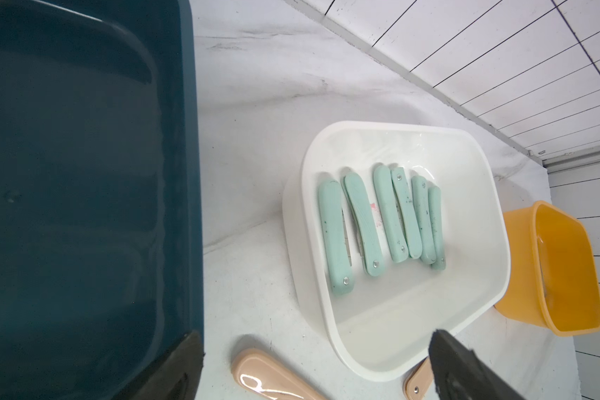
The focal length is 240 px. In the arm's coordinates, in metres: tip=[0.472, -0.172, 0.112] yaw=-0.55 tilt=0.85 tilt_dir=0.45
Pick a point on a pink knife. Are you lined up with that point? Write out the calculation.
Pink knife: at (281, 386)
Spot straight below the gripper: (243, 306)
Gap right in the picture ≈ 0.026 m
Gap up in the picture ≈ -0.050 m
Picture right, in the arm's axes = (cos(yaw), sin(yaw)) = (cos(-0.55), sin(-0.55)) = (0.853, -0.523)
Picture up, in the arm's axes = (-sin(yaw), cos(yaw)) = (0.523, 0.853)
Move = gap right × picture right + gap up × picture up = 0.026 × (0.853, -0.523) + (-0.050) × (0.523, 0.853) = (-0.004, -0.056) m
Target = tip + move = (0.472, -0.172) + (-0.004, -0.056) = (0.468, -0.228) m
Distance to move = √((-0.004)² + (-0.056)²) = 0.056 m
Lined up (within 0.02 m)? 0.056 ≥ 0.02, so no
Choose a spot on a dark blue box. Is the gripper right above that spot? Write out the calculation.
Dark blue box: at (71, 178)
Spot straight below the gripper: (243, 306)
Gap right in the picture ≈ -0.102 m
Gap up in the picture ≈ 0.072 m
Picture right, in the arm's axes = (cos(yaw), sin(yaw)) = (cos(-0.55), sin(-0.55)) = (0.853, -0.523)
Picture up, in the arm's axes = (-sin(yaw), cos(yaw)) = (0.523, 0.853)
Move = gap right × picture right + gap up × picture up = -0.102 × (0.853, -0.523) + 0.072 × (0.523, 0.853) = (-0.049, 0.115) m
Target = tip + move = (0.472, -0.172) + (-0.049, 0.115) = (0.423, -0.057) m
Distance to move = √((-0.049)² + 0.115²) = 0.125 m
Lined up (within 0.02 m)? 0.125 ≥ 0.02, so no
